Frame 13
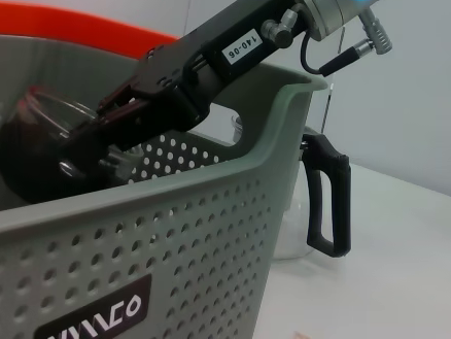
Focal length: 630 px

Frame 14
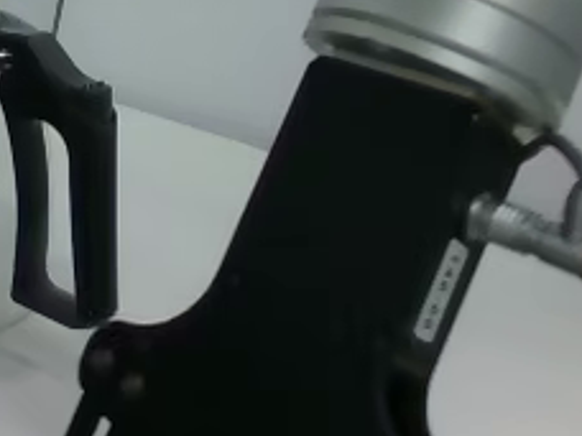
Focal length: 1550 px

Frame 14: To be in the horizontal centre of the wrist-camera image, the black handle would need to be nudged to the right.
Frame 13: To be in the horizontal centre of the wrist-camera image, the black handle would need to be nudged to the left.
